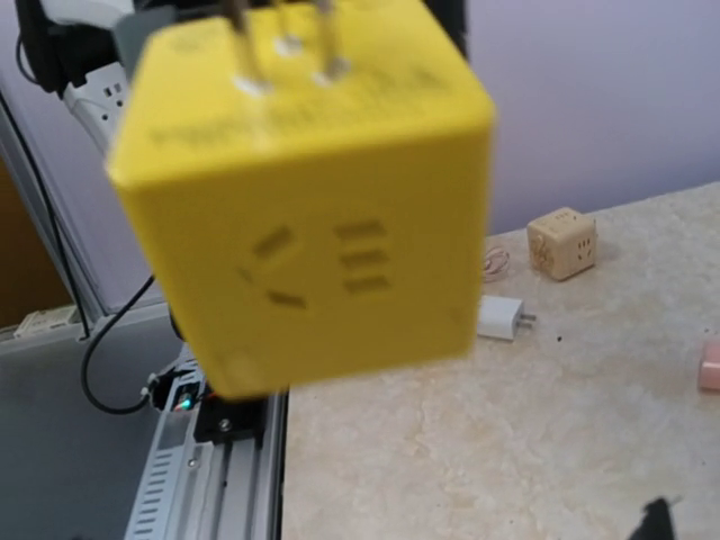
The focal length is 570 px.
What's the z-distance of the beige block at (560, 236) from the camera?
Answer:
58.2cm.
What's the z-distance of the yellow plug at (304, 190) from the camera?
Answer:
8.3cm.
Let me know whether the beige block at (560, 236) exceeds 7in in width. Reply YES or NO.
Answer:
NO.
